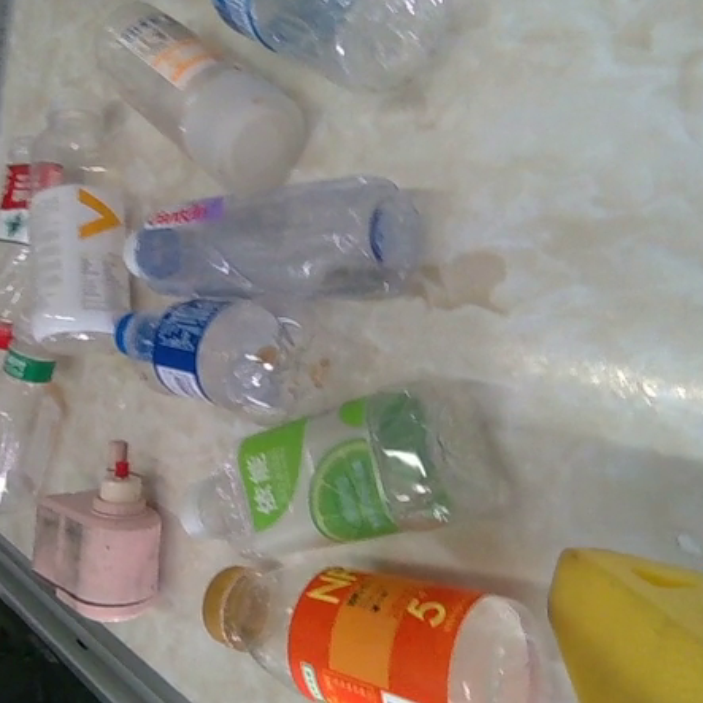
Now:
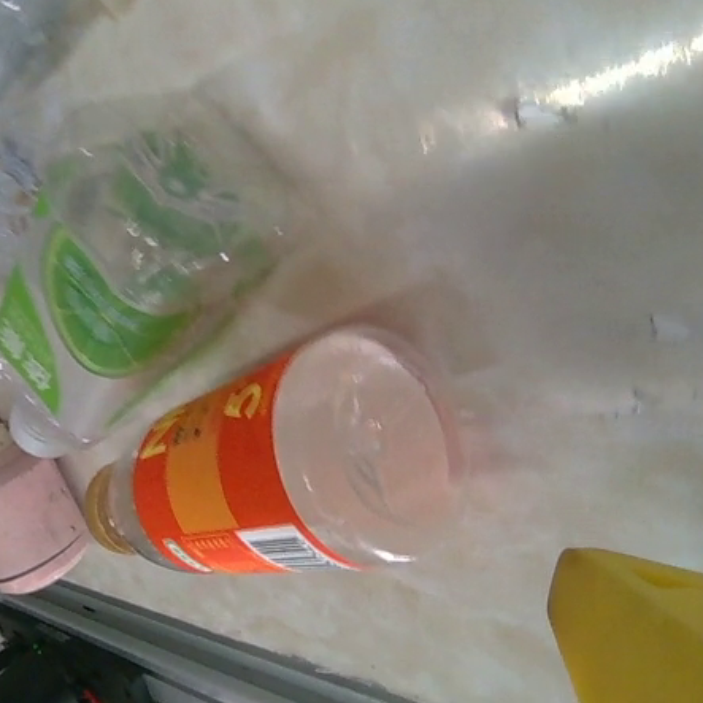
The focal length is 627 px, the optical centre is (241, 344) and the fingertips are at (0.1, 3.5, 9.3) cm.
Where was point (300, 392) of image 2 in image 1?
[477, 630]
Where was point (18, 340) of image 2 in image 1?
[264, 472]
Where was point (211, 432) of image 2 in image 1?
[391, 615]
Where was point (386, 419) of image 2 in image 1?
[507, 670]
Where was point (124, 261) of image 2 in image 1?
[401, 489]
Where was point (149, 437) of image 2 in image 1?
[317, 582]
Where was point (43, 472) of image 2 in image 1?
[155, 533]
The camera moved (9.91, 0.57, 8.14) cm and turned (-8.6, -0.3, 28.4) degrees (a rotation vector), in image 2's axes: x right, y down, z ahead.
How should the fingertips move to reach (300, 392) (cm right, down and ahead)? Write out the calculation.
Same point in image 1: (477, 630)
Lens distortion: small
With the camera's turn undone = (477, 630) rotated by (8.6, 0.3, -28.4) degrees = (553, 388)
Disparity in x = 553 − 300 = 253 px
Pixels from centre = 553 − 241 = 312 px
Depth = (focal length × move right − pixels from centre × move ahead) / disparity = (627 × 9.91 − 312 × 8.14) / 253 = (6213.57 − 2539.68) / 253 = 3673.89 / 253 = 14.5 cm
Right of the camera = (x − centre x) × depth / focal length = (300 − 241) × 14.5 / 627 = 1.4 cm
Down from the camera = (y − centre y) × depth / focal length = (392 − 344) × 14.5 / 627 = 1.1 cm
From the fingertips = (right, down, depth) − fingertips = (1.4, 1.1, 14.5) − (0.1, 3.5, 9.3) = (1.3, -2.4, 5.2) cm
Is that point where the fingertips would close? no
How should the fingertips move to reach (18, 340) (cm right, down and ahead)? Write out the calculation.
Same point in image 1: (264, 472)
Lens distortion: small
With the camera's turn undone = (264, 472) rotated by (8.6, 0.3, -28.4) degrees = (301, 353)
Disparity in x = 301 − 18 = 283 px
Pixels from centre = 301 − 241 = 60 px
Depth = (focal length × move right − pixels from centre × move ahead) / disparity = (627 × 9.91 − 60 × 8.14) / 283 = (6213.57 − 488.4) / 283 = 5725.17 / 283 = 20.2 cm
Right of the camera = (x − centre x) × depth / focal length = (18 − 241) × 20.2 / 627 = -7.2 cm
Down from the camera = (y − centre y) × depth / focal length = (340 − 344) × 20.2 / 627 = -0.1 cm
From the fingertips = (right, down, depth) − fingertips = (-7.2, -0.1, 20.2) − (0.1, 3.5, 9.3) = (-7.3, -3.6, 10.9) cm
Is that point where the fingertips would close? no
